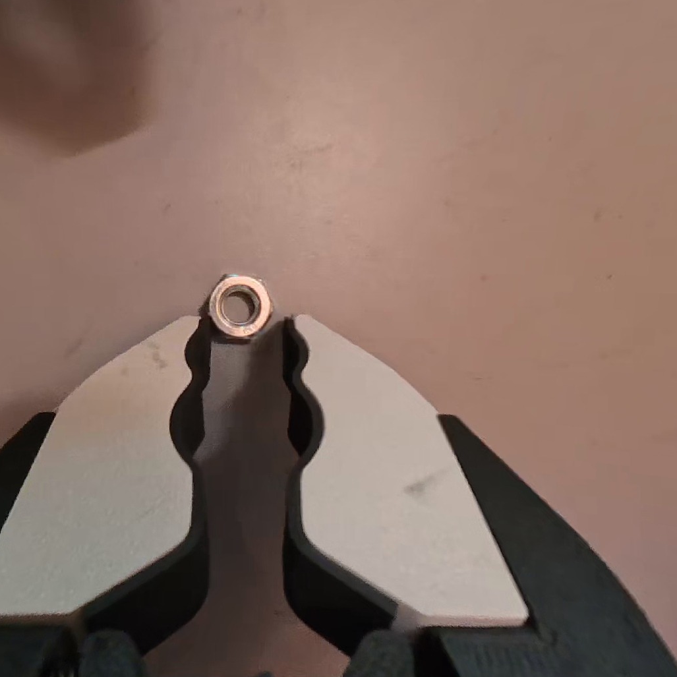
(1) the depth at the surface at (x=47, y=316)?
Solution: The z-distance from the camera to the surface at (x=47, y=316) is 13.2 cm.
(2) Is the surface at (x=432, y=532) less than 3.1 cm out from the lens? Reply YES or NO.
Solution: NO
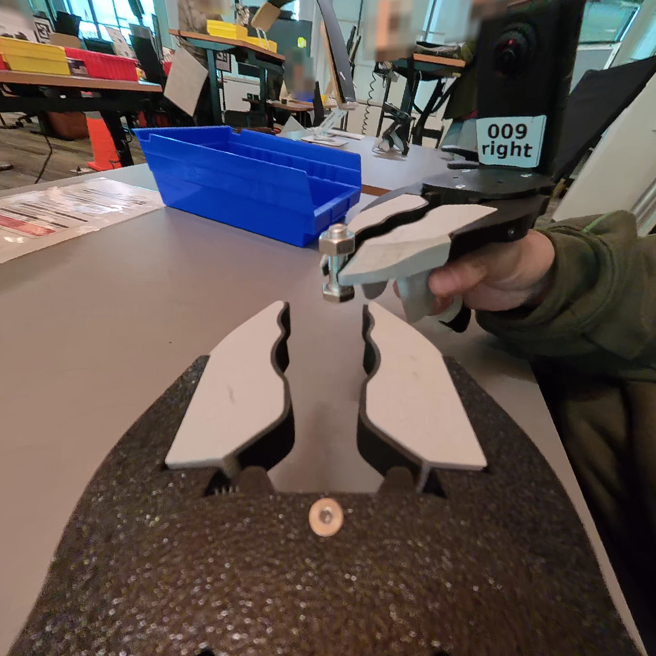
(3) the depth at the blue bin at (x=248, y=184)?
Solution: The z-distance from the camera to the blue bin at (x=248, y=184) is 37.0 cm.
(4) Is the grey table at (x=142, y=301) less than 40 cm out from the lens? Reply YES or NO.
Solution: YES
